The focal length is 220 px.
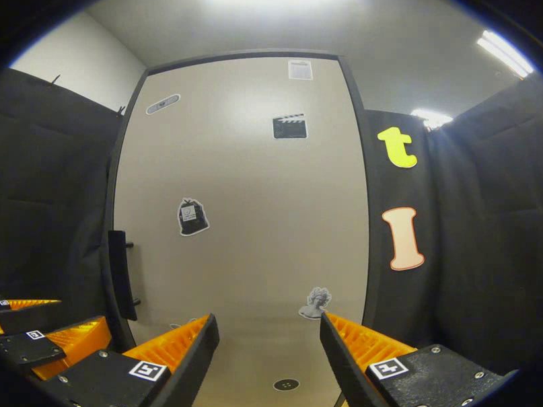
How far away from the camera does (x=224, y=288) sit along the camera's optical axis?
0.748ft

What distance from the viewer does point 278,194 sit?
0.242m

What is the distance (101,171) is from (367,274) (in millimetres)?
1206

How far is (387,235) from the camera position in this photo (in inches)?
26.53

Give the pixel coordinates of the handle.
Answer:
(119, 275)

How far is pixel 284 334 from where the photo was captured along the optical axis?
217 millimetres

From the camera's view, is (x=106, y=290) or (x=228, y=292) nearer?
(x=228, y=292)

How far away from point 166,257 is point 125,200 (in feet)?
0.366

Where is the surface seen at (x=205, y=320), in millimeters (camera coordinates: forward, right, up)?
(132, -49, -98)

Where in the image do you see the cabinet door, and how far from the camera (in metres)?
[241, 243], 0.236 metres

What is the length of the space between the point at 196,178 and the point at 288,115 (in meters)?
0.148

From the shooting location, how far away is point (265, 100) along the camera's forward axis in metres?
0.263

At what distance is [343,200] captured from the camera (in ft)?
0.781

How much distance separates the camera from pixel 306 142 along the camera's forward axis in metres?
0.251

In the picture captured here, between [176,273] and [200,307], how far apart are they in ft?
0.183

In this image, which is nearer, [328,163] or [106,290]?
[328,163]

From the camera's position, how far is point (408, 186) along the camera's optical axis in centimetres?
74.5

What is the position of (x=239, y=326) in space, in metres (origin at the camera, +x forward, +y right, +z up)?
(0.220, -0.038, -0.169)
